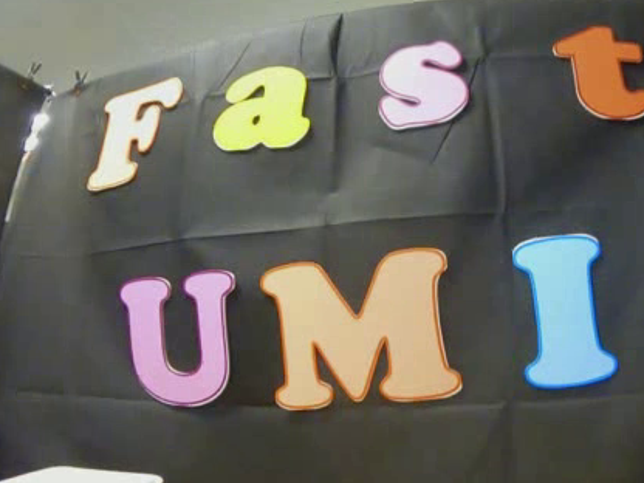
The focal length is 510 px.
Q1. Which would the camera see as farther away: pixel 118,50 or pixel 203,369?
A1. Pixel 118,50.

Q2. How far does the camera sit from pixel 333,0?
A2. 2.70 m.

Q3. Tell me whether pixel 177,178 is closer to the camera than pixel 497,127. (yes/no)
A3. No.

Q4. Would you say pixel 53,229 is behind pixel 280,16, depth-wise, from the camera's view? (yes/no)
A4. No.

